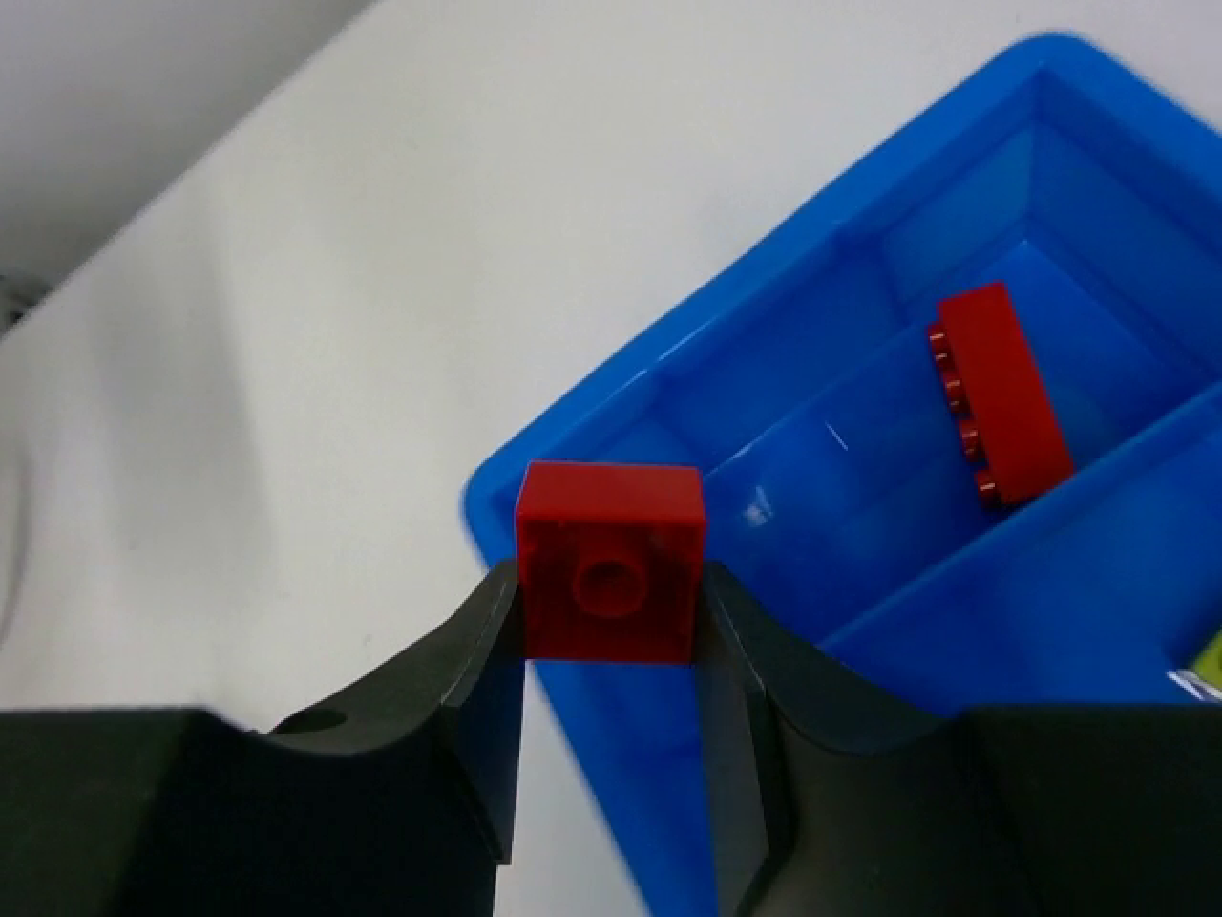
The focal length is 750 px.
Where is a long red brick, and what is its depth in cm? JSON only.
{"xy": [1001, 390], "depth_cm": 21.0}
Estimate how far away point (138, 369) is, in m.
0.455
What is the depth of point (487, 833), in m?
0.092
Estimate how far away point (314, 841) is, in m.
0.049
